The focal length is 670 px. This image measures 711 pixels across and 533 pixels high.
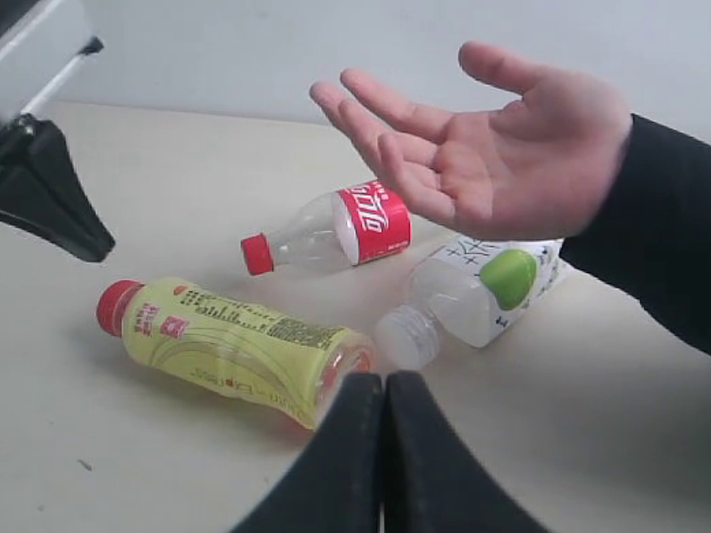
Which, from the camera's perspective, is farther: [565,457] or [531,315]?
[531,315]

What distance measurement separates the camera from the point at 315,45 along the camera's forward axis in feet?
2.507

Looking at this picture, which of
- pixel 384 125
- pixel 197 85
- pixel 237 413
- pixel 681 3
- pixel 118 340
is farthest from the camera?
pixel 197 85

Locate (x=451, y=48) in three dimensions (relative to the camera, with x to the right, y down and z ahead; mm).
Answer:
(103, -233, 709)

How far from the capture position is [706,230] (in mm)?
288

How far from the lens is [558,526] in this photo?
0.362 m

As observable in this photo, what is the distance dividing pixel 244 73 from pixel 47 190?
1.797 feet

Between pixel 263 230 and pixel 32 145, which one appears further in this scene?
pixel 263 230

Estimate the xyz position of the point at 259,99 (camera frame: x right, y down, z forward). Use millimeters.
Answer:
(-120, -209, 836)

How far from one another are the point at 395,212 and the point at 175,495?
26.3 centimetres

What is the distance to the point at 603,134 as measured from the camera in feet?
0.978

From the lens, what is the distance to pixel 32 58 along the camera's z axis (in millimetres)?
272

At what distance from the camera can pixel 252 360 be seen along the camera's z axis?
1.341 ft

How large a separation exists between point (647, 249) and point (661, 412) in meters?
0.159

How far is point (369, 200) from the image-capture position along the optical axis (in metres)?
0.544

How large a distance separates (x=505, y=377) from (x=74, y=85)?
29.51 inches

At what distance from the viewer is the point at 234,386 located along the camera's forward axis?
42.2cm

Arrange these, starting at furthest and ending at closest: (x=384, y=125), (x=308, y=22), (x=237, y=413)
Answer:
(x=308, y=22)
(x=237, y=413)
(x=384, y=125)

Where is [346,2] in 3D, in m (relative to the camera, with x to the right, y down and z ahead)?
(-0.010, -0.286, 0.718)

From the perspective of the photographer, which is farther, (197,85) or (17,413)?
(197,85)

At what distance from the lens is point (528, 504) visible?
0.374 m

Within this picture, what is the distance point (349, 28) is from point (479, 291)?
420mm
